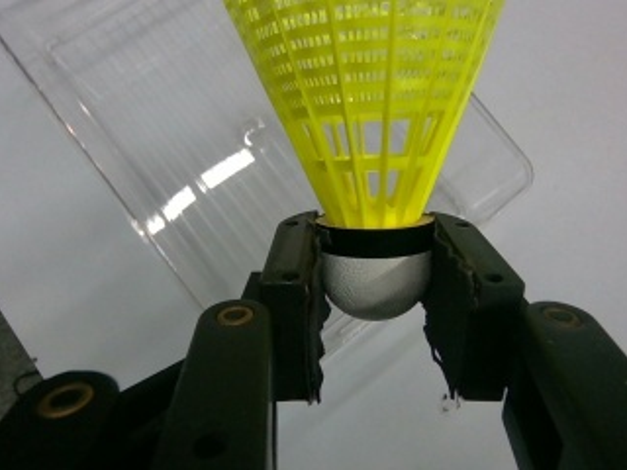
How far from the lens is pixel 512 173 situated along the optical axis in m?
0.27

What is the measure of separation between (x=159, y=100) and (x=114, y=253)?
0.10 m

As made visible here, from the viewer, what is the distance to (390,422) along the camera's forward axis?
0.805 feet

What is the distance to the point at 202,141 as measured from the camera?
26.8 centimetres

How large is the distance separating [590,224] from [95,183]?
314 millimetres

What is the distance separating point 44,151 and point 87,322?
108mm

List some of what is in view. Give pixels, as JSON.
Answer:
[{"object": "clear plastic tray", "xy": [171, 167]}, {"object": "yellow plastic shuttlecock", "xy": [369, 108]}]

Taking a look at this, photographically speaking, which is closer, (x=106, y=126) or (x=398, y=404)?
(x=398, y=404)

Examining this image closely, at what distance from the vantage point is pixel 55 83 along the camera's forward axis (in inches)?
10.73

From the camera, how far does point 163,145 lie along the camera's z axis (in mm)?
268

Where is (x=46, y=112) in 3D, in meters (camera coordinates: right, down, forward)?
(-0.165, -0.076, 0.269)

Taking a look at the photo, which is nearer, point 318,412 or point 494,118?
point 318,412

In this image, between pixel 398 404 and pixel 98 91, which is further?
pixel 98 91

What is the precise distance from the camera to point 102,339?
24.9 centimetres

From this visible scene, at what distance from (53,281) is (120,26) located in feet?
0.55

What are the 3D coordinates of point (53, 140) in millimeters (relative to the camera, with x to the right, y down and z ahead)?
(-159, -58, 267)

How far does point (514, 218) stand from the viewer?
26.7 centimetres

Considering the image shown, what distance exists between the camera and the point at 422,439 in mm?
244
